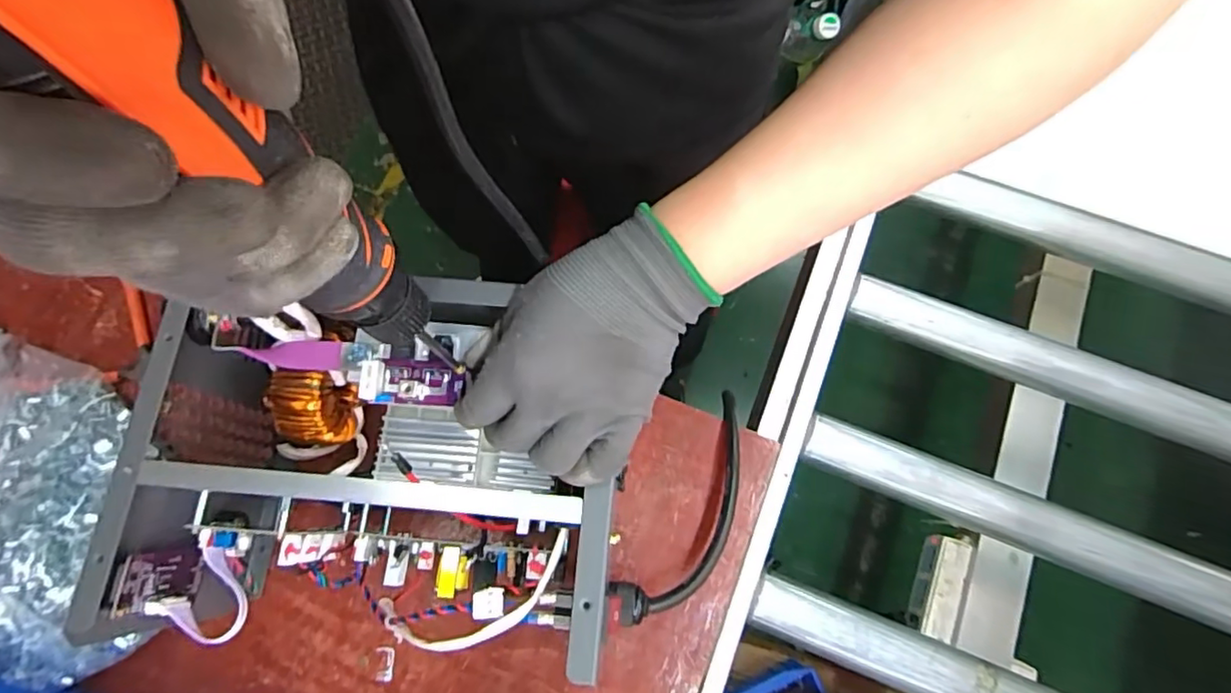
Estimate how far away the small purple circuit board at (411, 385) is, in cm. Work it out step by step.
Opposite edges: (356, 379), (465, 385)
True size ≈ 6.4 cm
Size in the image = √((465 − 356)² + (385 − 379)²) = 109 px
Focal length ≈ 610 px
Distance from the camera = focal length × true size ÷ size in the image = 610 × 6.4 ÷ 109 = 35.8 cm
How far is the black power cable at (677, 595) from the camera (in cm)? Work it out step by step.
Opposite edges: (739, 426), (621, 626)
True size ≈ 17.1 cm
Size in the image = √((739 − 621)² + (626 − 426)²) = 232 px
Distance from the camera = focal length × true size ÷ size in the image = 610 × 17.1 ÷ 232 = 45.0 cm
